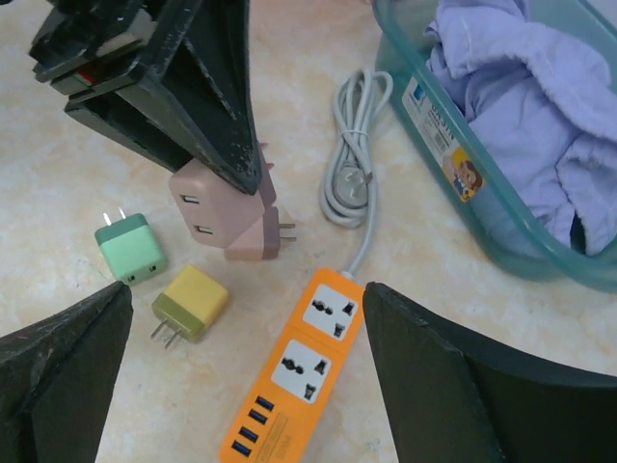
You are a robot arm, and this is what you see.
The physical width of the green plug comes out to 0.040 metres.
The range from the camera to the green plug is 0.323 metres.
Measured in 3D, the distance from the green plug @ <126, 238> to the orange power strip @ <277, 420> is 0.172 metres.
